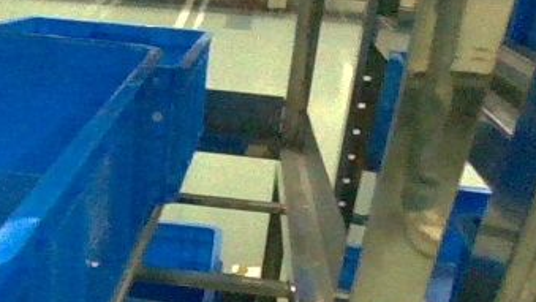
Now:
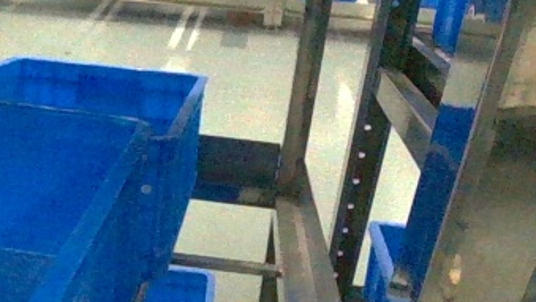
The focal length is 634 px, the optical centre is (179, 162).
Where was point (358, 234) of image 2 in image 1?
[358, 180]
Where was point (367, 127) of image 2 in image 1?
[366, 78]
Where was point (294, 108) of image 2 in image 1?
[296, 66]
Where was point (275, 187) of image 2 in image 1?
[280, 138]
